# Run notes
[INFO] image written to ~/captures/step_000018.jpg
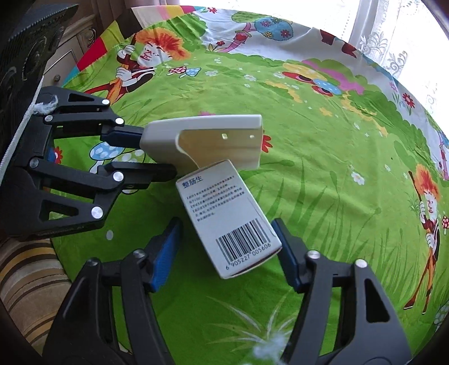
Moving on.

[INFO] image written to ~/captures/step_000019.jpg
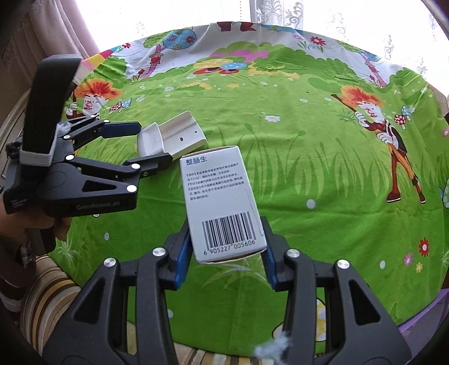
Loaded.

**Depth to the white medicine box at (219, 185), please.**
4.0 inches

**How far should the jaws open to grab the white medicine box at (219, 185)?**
1.6 inches

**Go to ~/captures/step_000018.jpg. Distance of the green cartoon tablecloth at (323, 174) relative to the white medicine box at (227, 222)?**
4.6 inches

